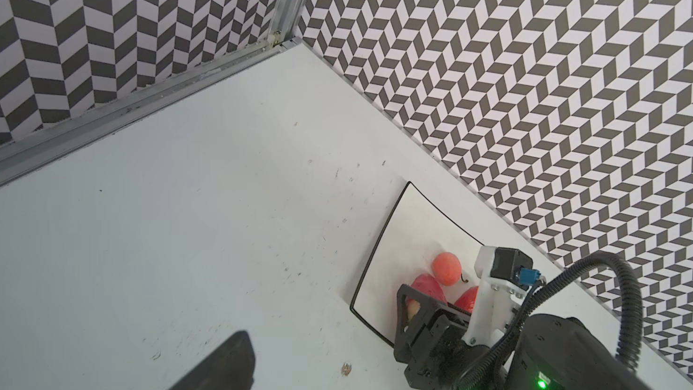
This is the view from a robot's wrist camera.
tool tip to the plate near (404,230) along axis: 33 centimeters.
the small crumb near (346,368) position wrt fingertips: Left: 5 centimeters, down: 24 centimeters, forward: 14 centimeters.
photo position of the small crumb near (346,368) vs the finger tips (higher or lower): Lower.
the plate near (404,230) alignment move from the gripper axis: Right: 2 centimeters, down: 22 centimeters.
